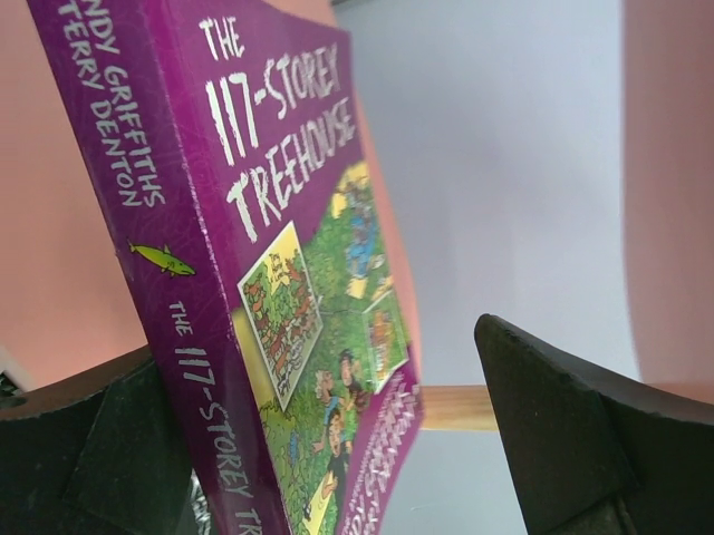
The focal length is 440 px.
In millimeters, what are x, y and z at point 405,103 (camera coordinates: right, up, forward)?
(51, 183, 470)

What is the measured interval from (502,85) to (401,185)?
0.461ft

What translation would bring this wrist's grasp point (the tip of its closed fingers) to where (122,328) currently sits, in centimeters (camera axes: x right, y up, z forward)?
(-15.7, -1.9, 14.2)

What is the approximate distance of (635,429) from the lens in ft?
0.229

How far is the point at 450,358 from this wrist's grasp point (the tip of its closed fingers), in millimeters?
317

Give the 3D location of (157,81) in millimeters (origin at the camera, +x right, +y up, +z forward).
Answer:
(-35, 33, 75)

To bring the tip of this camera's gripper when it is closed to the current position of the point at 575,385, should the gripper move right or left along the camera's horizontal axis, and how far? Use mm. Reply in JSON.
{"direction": "right", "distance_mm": 46}

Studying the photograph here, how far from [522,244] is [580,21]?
0.215 m

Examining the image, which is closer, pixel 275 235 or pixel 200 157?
pixel 200 157

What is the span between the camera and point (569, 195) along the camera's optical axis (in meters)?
0.404

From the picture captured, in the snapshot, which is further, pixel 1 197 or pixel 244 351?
pixel 1 197

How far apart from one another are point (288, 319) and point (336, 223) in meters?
0.052

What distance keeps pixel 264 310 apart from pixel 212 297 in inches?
0.66

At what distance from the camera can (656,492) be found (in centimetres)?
6.5

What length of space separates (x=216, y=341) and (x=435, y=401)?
0.747 feet

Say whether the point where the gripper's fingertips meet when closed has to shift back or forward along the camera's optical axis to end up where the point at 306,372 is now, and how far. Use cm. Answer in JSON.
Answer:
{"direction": "back", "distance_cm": 3.2}

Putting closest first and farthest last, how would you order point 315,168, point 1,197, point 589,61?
point 315,168 < point 1,197 < point 589,61

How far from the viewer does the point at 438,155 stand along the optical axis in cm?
45.5

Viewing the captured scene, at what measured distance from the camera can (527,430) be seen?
0.113 m

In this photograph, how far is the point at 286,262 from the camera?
4.49 inches

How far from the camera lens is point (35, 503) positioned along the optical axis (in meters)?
0.064

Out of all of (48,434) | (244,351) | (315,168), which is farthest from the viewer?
(315,168)

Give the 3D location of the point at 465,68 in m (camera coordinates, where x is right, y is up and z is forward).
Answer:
(0.110, 0.209, 0.444)

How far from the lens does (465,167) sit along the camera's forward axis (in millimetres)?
444

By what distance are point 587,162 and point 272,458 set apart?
0.406 metres

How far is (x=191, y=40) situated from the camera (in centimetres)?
8.3

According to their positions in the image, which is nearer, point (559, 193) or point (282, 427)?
point (282, 427)
